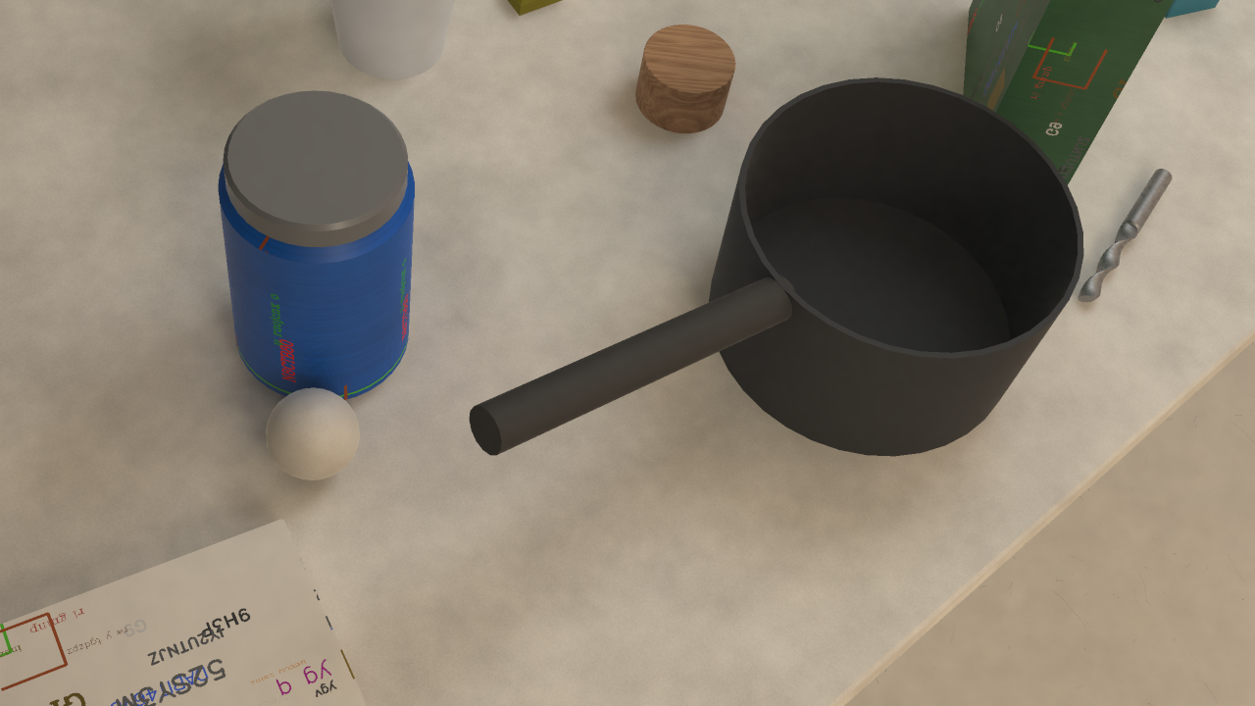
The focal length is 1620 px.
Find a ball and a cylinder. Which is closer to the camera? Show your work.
Ball: pixel (312, 433), depth ≈ 72.8 cm
Cylinder: pixel (684, 78), depth ≈ 88.7 cm
Comparison: 72.8 < 88.7
Closer to the camera: ball
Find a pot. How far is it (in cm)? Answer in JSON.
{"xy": [873, 253], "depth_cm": 87.7}
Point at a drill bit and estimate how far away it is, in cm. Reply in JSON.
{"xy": [1127, 232], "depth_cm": 90.5}
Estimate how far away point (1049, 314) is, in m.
0.783
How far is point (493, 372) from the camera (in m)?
0.807
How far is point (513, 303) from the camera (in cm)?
83.1
